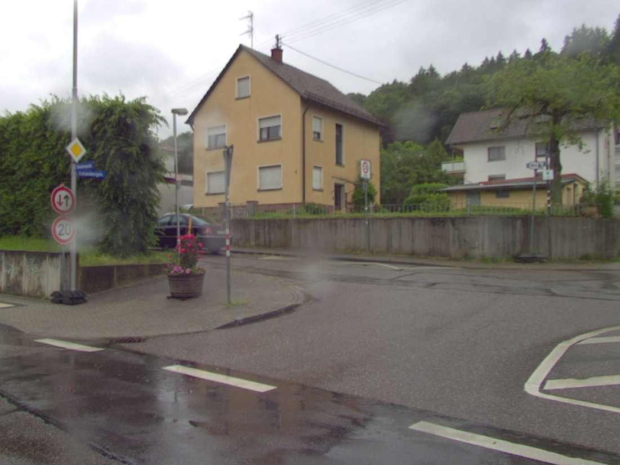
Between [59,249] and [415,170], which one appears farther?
[415,170]

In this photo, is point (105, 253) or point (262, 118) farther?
point (262, 118)

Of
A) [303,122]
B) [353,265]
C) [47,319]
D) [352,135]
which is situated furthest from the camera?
[352,135]

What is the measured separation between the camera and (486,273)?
49.3 ft

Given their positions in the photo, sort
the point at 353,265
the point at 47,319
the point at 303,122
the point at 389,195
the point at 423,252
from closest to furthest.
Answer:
the point at 47,319, the point at 353,265, the point at 423,252, the point at 303,122, the point at 389,195

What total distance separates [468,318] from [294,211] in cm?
1719

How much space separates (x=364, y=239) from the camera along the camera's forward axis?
19953mm

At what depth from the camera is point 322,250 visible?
20786 mm

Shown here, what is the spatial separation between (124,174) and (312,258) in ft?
25.4

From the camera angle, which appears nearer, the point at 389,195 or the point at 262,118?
the point at 262,118

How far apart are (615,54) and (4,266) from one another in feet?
41.9

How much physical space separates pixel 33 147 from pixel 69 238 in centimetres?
521

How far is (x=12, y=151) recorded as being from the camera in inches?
624

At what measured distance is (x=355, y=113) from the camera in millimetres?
35277

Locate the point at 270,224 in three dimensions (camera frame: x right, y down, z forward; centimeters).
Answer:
(-156, -31, 2207)

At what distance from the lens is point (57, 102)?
14768 mm

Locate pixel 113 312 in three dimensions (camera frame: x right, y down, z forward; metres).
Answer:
(-3.72, 1.48, 10.27)

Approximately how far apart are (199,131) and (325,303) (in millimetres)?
26126

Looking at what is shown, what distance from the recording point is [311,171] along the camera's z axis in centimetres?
3141

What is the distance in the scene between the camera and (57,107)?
48.2ft

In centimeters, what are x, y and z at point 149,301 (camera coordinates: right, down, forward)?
(-327, 138, 1119)

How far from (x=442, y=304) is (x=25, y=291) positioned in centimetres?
909

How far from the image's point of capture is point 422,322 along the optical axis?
905 centimetres
